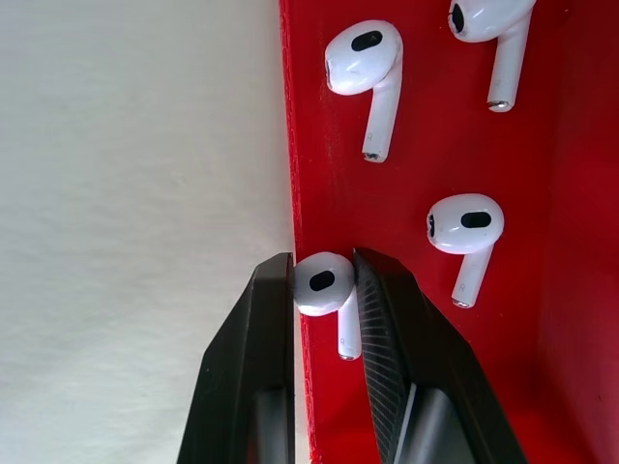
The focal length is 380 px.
Checking: how far is point (250,17) from my camera right now?
about 97 mm

Point (186,191) and point (210,276): distance?
about 26 mm

Say the depth of point (210,276).
about 112 mm

What's the distance from my viewpoint to point (186,191)?
about 107 mm

Could you estimate how far point (207,170) is from the camera?
about 106 mm

what is distance of point (532,391) to the camera
about 116 mm

